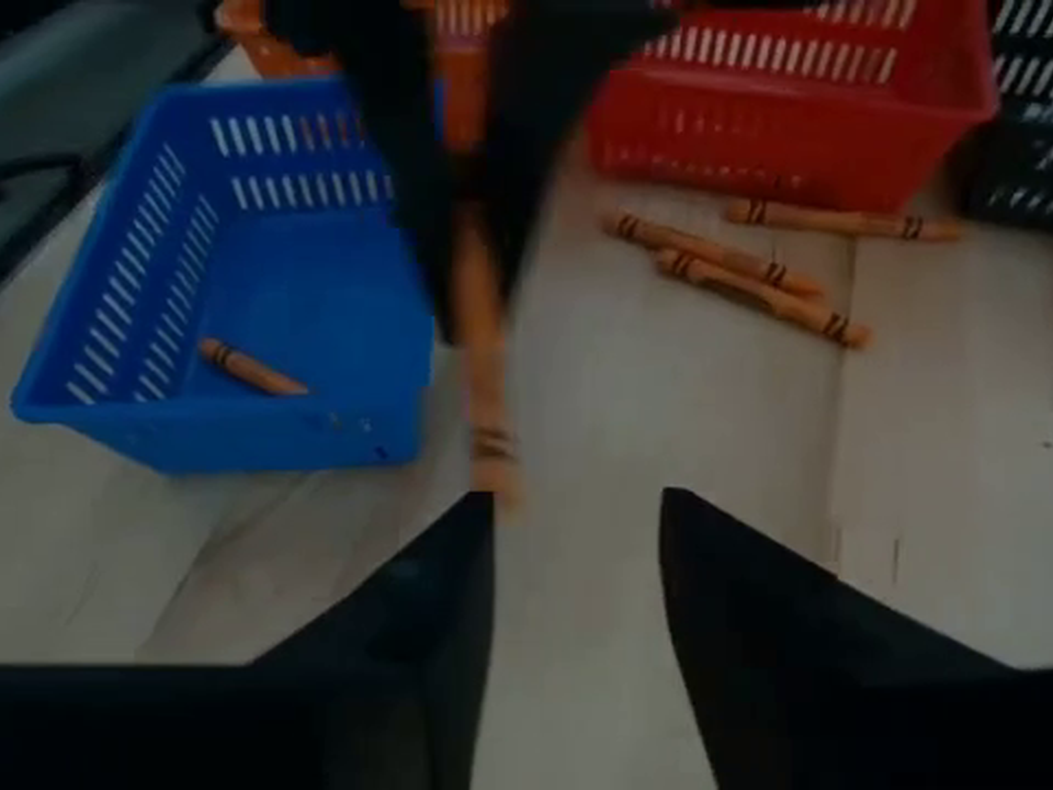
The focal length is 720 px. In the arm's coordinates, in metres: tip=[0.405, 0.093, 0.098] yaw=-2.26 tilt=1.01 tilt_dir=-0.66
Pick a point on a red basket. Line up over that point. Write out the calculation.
Red basket: pixel (790, 99)
Spot straight below the gripper: (564, 698)
Gap right in the picture ~ 0.087 m
Gap up in the picture ~ 0.188 m
Picture right, in the arm's axes = (cos(yaw), sin(yaw)) = (cos(-2.26), sin(-2.26)) = (-0.636, -0.772)
Picture up, in the arm's axes = (-sin(yaw), cos(yaw)) = (0.772, -0.636)
Move = gap right * picture right + gap up * picture up = 0.087 * (-0.636, -0.772) + 0.188 * (0.772, -0.636) = (0.090, -0.187) m
New position = tip + move = (0.405, 0.093) + (0.090, -0.187) = (0.495, -0.094) m
Length of the move = sqrt(0.090**2 + (-0.187)**2) = 0.208 m
Lined up already (within 0.02 m)? 0.208 >= 0.02, so no
